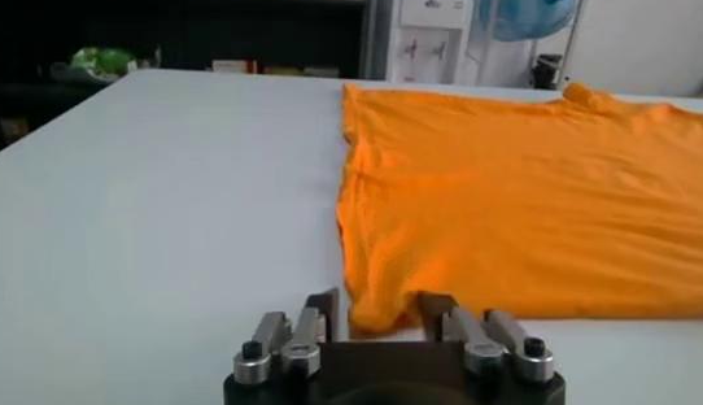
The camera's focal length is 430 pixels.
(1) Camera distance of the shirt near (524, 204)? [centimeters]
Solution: It's 34.1 cm away.
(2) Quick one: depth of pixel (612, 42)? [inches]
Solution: The camera is 77.8 in from pixel (612, 42).
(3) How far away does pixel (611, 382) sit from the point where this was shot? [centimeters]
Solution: The depth is 19.7 cm.
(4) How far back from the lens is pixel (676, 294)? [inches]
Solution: I'd estimate 10.0 in.
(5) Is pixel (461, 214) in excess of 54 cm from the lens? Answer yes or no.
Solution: No.
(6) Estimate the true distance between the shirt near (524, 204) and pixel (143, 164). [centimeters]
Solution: Straight line: 32.1 cm.
